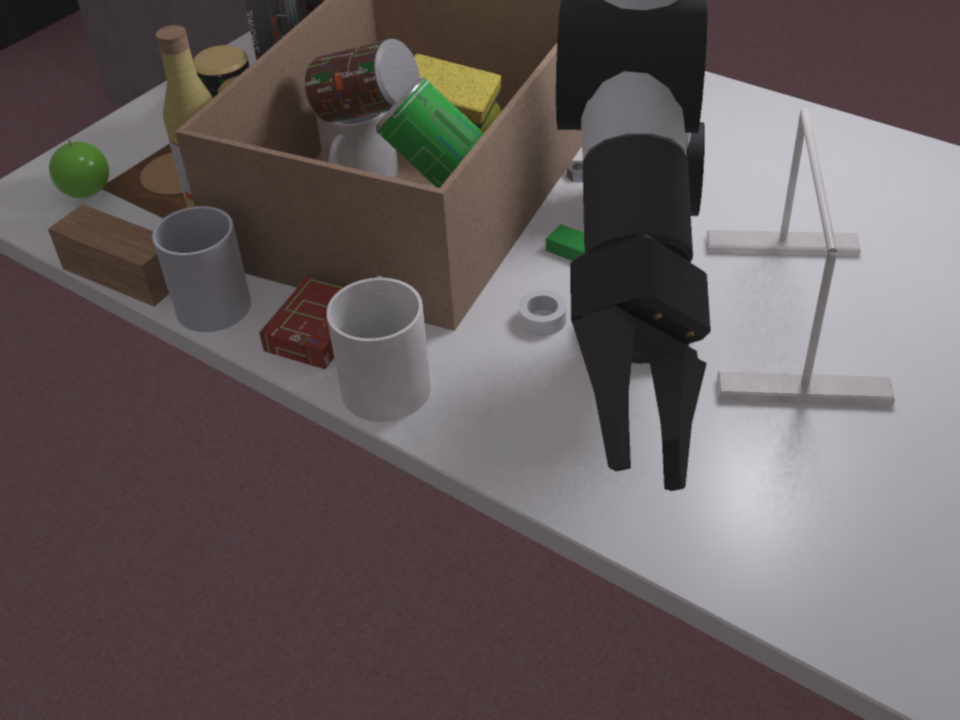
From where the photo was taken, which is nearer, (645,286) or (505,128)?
(645,286)

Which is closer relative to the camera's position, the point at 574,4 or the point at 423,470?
the point at 574,4

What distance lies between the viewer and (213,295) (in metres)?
1.164

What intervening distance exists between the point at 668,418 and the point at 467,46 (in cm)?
86.9

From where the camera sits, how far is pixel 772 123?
1.428 metres

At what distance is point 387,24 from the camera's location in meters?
1.455

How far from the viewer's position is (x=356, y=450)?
2.089 m

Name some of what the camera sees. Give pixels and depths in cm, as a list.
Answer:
- box (302, 325): 115.2 cm
- mug (384, 363): 103.8 cm

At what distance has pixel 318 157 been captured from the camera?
4.642ft

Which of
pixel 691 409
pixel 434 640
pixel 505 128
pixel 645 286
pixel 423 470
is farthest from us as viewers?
pixel 434 640

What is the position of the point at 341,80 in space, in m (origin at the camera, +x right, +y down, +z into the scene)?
(-0.148, -0.299, 1.236)

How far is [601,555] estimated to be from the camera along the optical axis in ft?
3.170

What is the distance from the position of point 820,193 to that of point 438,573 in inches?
41.59

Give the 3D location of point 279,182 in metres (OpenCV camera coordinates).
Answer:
(-0.198, -0.176, 1.143)

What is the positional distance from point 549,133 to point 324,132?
257 millimetres

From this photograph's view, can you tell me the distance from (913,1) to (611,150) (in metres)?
2.904

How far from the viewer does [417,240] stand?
3.656 feet

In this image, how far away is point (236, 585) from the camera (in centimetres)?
188.6
